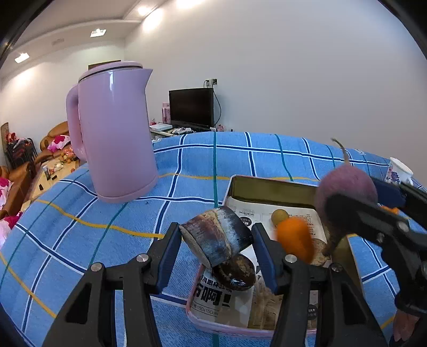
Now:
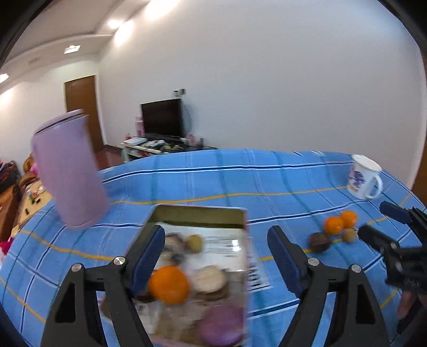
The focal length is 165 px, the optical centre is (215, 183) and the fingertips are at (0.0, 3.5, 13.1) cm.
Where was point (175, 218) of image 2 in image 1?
[248, 194]
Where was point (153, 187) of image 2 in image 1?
[211, 162]
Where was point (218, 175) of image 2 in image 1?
[280, 158]
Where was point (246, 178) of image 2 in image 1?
[306, 165]
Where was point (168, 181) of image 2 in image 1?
[229, 157]
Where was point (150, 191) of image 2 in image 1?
[208, 166]
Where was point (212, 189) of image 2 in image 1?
[275, 171]
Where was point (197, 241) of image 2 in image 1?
[284, 215]
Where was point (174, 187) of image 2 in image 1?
[235, 165]
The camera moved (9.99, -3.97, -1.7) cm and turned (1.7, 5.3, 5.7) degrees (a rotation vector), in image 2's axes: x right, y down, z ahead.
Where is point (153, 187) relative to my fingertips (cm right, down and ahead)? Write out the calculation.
In image 1: (211, 162)
Lens distortion: too large to triangulate
Depth ~ 35.2 cm
Right of the camera ~ -14.1 cm
Down from the camera ~ 0.7 cm
From the fingertips = (right, down, depth) - fingertips = (-14.1, 0.7, 35.2) - (0.0, 3.5, 13.1) = (-14.1, -2.8, 22.1) cm
Between the fingers? no
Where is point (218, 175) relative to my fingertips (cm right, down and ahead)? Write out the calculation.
In image 1: (280, 158)
Lens distortion: too large to triangulate
Depth ~ 37.8 cm
Right of the camera = (x - centre x) * depth / focal length = (218 - 215) * 37.8 / 165 = 0.7 cm
Down from the camera = (y - centre y) * depth / focal length = (175 - 183) * 37.8 / 165 = -1.8 cm
From the fingertips = (right, down, depth) - fingertips = (0.7, -1.8, 37.8) - (0.0, 3.5, 13.1) = (0.7, -5.3, 24.7) cm
Between the fingers? no
